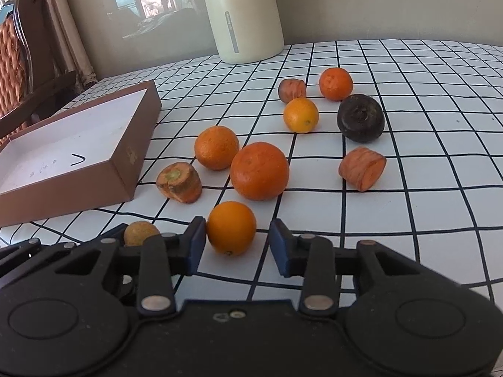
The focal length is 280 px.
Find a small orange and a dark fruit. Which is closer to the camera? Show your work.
Small orange: pixel (231, 224), depth ≈ 13.5 cm
Dark fruit: pixel (361, 119), depth ≈ 21.6 cm
Compare the depths: 13.5 < 21.6
Closer to the camera: small orange
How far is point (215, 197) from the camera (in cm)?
21.8
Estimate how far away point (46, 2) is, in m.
0.598
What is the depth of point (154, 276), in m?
0.067
